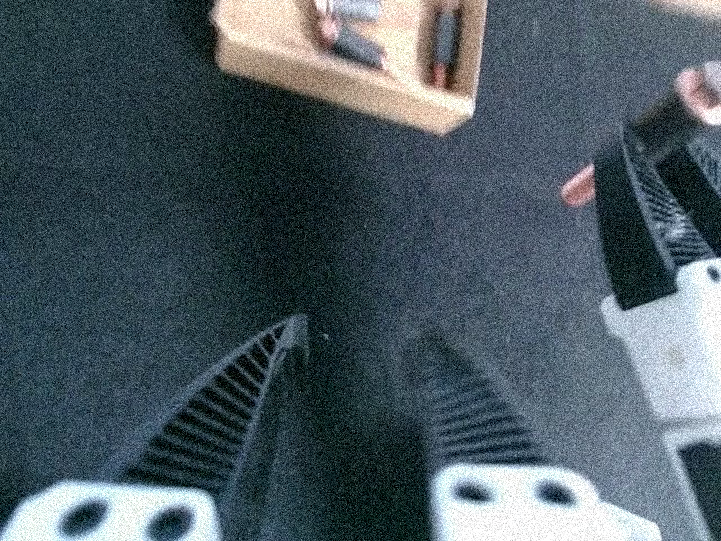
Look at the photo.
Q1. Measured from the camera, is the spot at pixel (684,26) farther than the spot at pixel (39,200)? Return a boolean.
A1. true

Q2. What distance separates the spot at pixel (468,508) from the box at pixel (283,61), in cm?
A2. About 27.2 centimeters, straight-line.

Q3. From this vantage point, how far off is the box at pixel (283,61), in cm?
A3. That's 29.3 centimeters.

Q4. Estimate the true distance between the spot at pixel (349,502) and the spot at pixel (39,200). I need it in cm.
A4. ~23.5 centimeters

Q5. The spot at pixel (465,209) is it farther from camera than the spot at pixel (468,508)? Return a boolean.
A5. true

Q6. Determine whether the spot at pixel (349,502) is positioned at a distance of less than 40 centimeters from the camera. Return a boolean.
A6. true

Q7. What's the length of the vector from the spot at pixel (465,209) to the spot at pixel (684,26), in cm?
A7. Estimated: 26.7 centimeters.

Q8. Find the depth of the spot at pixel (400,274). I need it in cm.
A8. About 32.2 centimeters.

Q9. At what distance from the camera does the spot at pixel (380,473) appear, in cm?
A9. Close to 30.0 centimeters.

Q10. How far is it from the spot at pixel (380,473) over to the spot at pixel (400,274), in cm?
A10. I get 11.9 centimeters.

